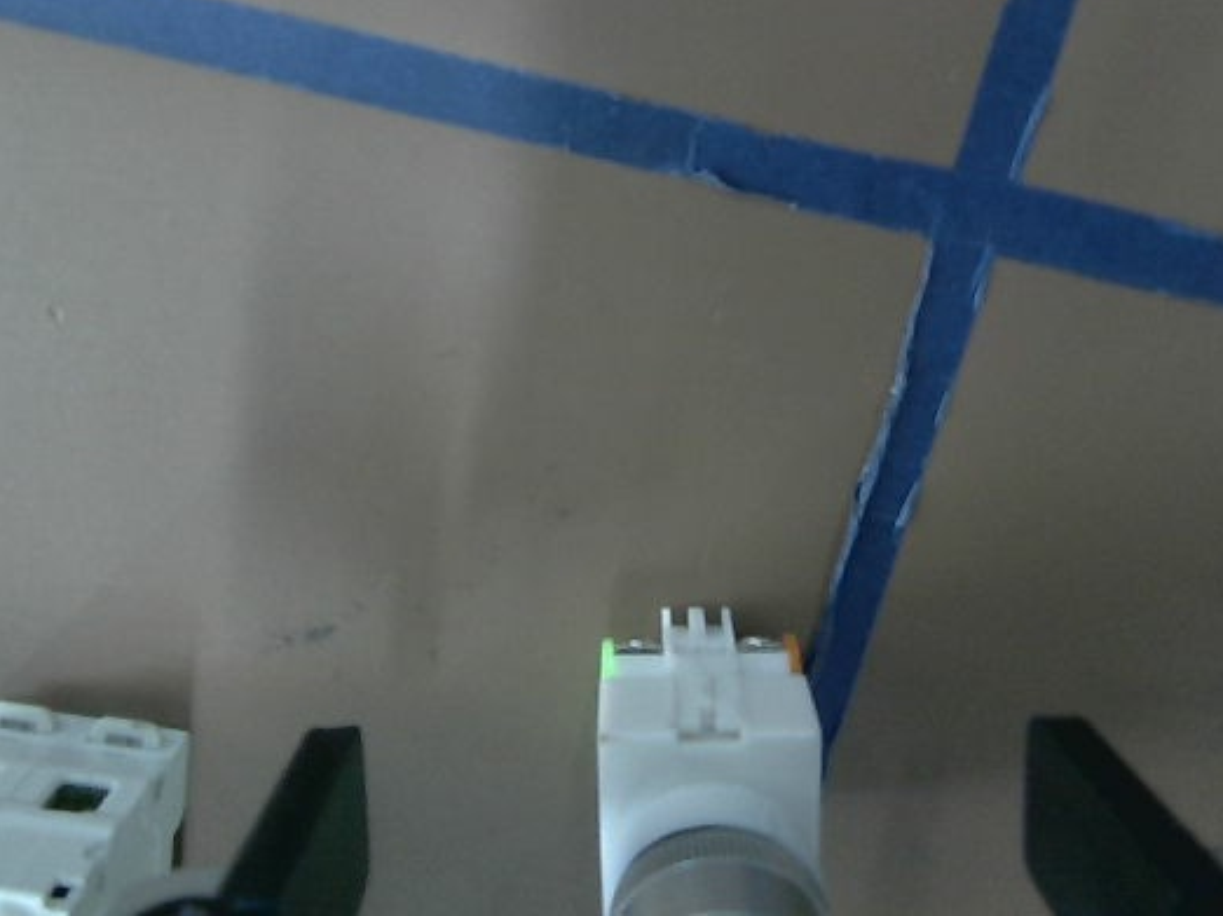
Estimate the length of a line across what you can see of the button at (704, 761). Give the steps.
Real size ~ 3.0 cm
Edge pixels: (598, 761), (821, 761)
Size in pixels = 821 - 598 = 223 px
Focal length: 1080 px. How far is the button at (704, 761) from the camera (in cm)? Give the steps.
Distance from the camera = focal length * real size / size in pixels = 1080 * 3.0 / 223 = 14.5 cm
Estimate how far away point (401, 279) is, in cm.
16.4
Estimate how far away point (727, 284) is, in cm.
16.3
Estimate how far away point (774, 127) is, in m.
0.157
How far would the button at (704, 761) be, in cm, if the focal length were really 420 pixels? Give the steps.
Distance from the camera = focal length * real size / size in pixels = 420 * 3.0 / 223 = 5.7 cm
